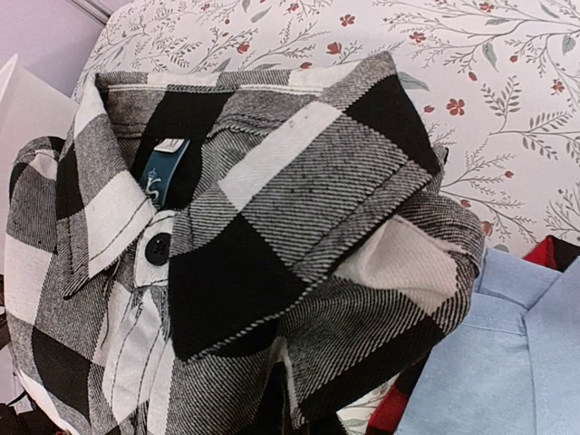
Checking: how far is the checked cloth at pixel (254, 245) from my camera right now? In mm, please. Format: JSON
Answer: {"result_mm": 76}
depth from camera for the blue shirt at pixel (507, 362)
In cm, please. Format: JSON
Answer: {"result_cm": 12.9}
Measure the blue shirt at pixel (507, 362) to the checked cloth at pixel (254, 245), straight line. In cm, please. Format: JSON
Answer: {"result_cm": 15.9}
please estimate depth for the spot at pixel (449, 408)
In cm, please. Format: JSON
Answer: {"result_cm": 14.5}
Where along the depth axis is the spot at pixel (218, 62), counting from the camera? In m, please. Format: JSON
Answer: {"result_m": 0.314}
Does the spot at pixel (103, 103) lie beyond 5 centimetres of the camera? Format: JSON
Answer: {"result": true}
